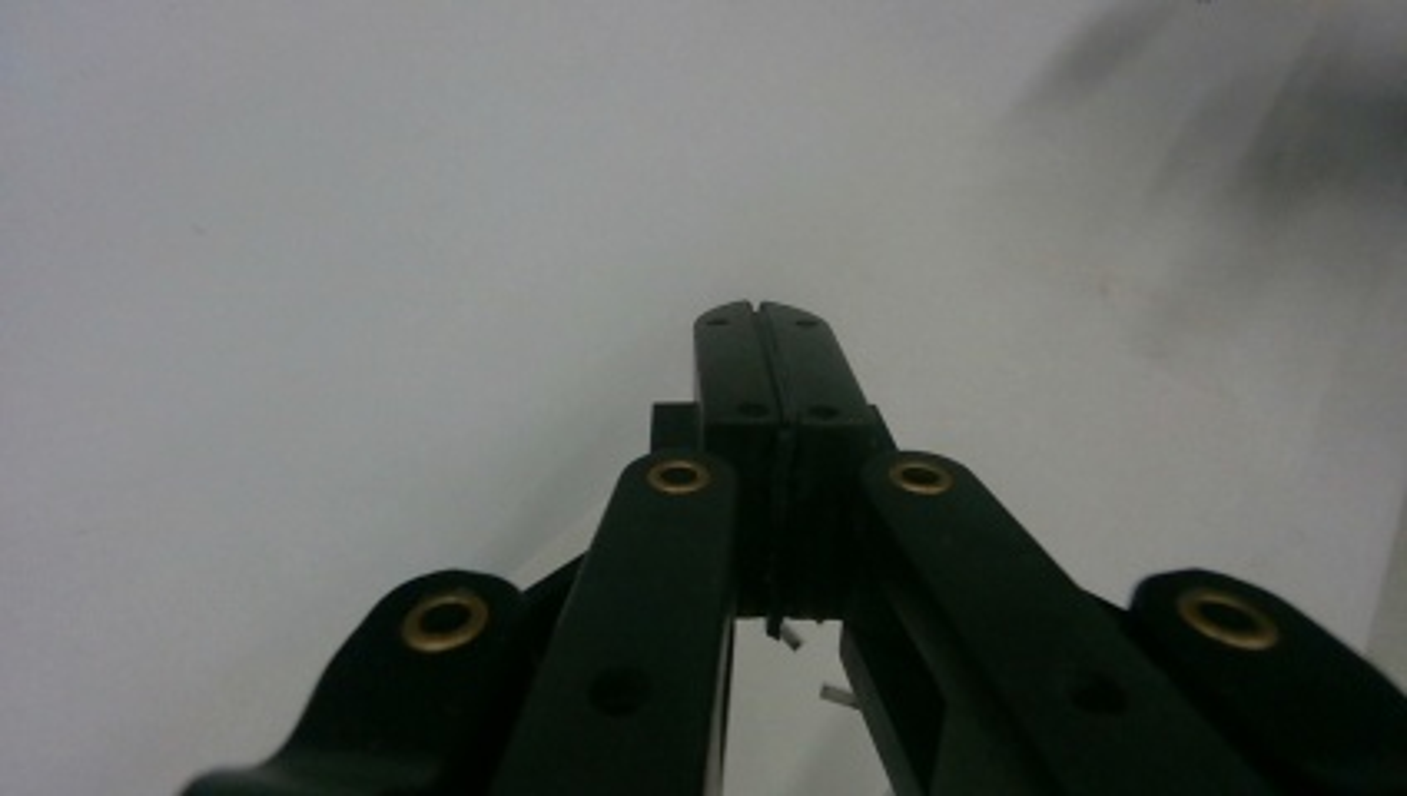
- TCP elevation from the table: 2 in.
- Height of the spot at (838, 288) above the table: 0 in.
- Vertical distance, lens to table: 6 in.
